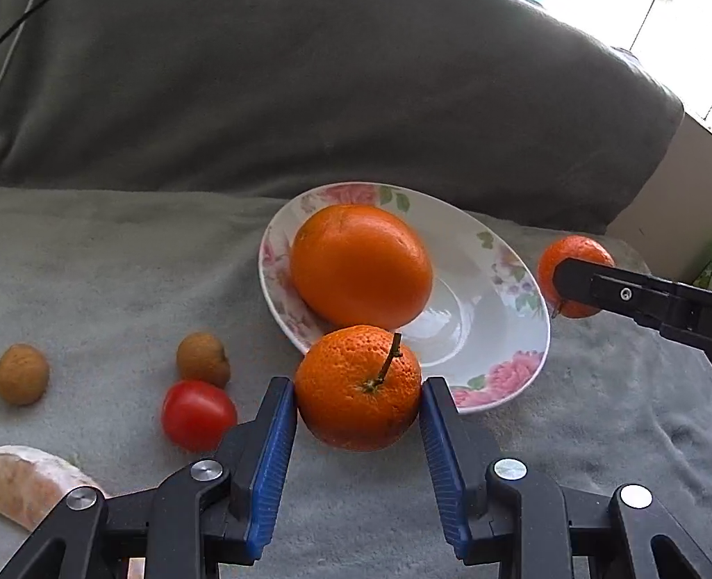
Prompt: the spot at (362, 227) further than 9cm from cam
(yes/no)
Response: yes

